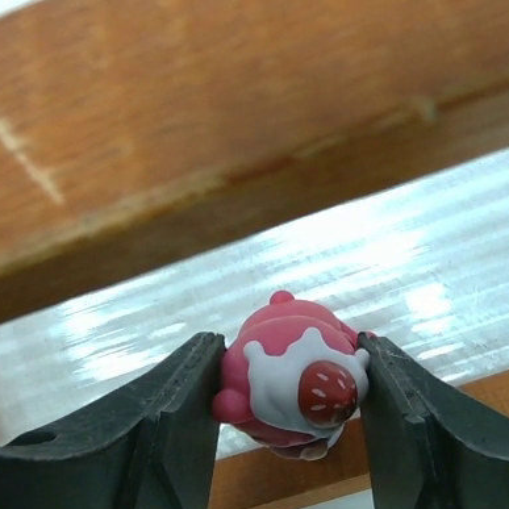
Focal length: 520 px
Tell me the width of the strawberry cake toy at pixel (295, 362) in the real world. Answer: 3.3cm.
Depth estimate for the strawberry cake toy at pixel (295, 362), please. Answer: 11.9cm.
